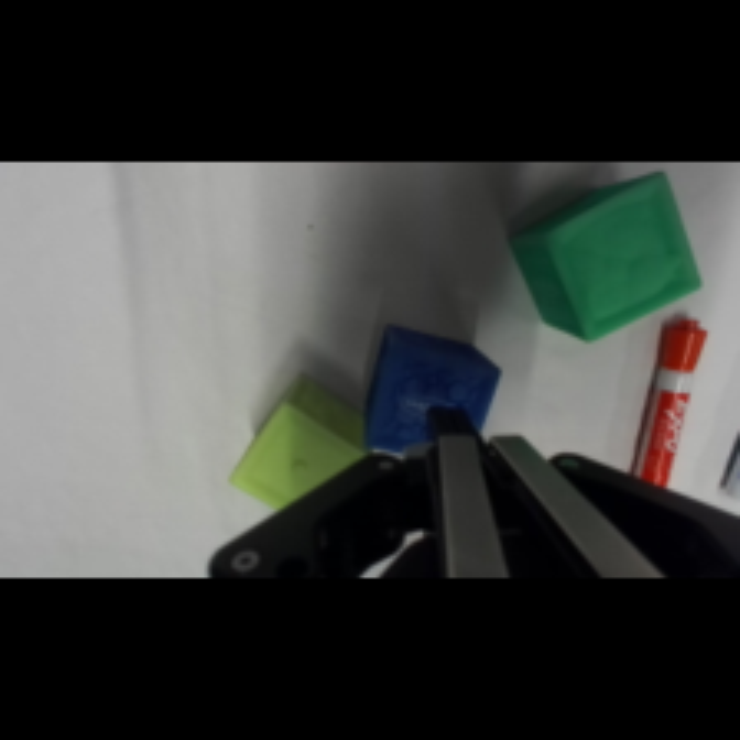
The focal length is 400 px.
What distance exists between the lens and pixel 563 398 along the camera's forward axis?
0.253m

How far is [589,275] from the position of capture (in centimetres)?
18.4

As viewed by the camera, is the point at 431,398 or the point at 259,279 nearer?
the point at 431,398

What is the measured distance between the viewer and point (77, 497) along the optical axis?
0.889 feet

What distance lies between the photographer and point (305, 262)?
231 mm

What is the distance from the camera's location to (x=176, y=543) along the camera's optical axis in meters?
0.281

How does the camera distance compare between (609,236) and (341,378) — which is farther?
(341,378)

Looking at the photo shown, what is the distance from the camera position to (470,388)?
197 millimetres

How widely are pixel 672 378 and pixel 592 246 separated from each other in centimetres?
11.5

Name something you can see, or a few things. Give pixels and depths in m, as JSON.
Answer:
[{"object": "green cube", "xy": [602, 252], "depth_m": 0.182}, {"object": "lime cube", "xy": [302, 447], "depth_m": 0.207}, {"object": "blue cube", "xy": [431, 388], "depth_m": 0.199}]

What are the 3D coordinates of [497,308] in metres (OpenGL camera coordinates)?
(0.075, 0.040, -0.238)

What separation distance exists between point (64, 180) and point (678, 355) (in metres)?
0.363

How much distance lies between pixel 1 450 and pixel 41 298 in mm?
109

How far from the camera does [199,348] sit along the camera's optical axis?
244 mm

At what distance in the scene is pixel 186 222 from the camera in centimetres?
22.5

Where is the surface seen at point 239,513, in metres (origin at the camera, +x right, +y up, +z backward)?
(-0.091, -0.096, -0.275)

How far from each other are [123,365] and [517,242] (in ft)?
0.798

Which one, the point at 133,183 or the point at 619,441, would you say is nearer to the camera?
the point at 133,183
